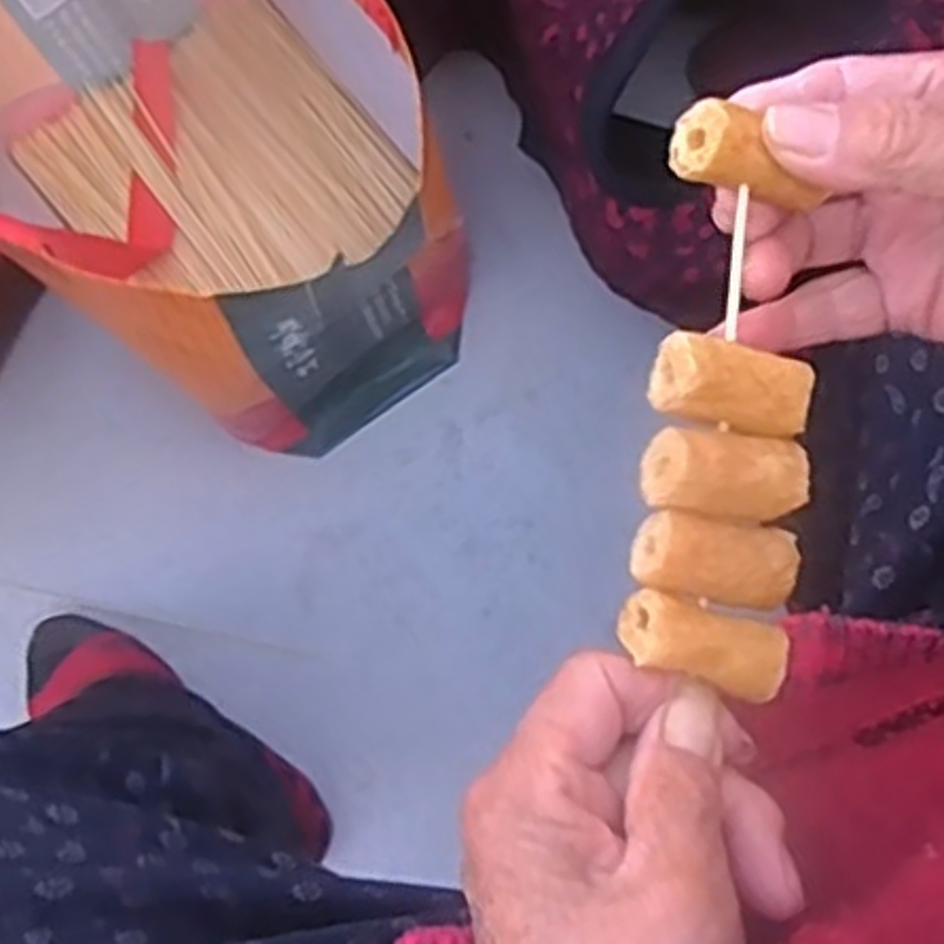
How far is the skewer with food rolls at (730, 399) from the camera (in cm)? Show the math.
Edges: (761, 113), (700, 681)
Physical span ≈ 14.0 cm
Apparent span = √((761 − 700)² + (681 − 113)²) = 571 px
Focal length ≈ 1210 px
Distance = focal length × physical span ÷ apparent span = 1210 × 14.0 ÷ 571 = 29.7 cm
